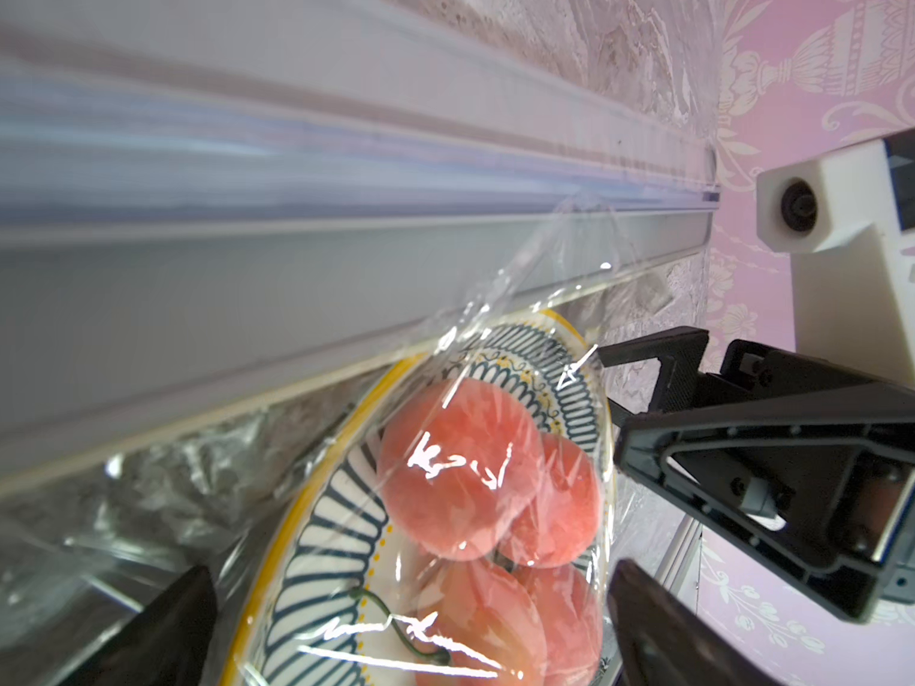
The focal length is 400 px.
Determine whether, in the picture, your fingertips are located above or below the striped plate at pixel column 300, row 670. Above.
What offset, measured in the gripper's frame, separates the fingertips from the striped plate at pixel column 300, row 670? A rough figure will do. Left: 3 centimetres / down: 5 centimetres / forward: 0 centimetres.
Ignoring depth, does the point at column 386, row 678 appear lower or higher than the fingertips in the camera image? Lower.
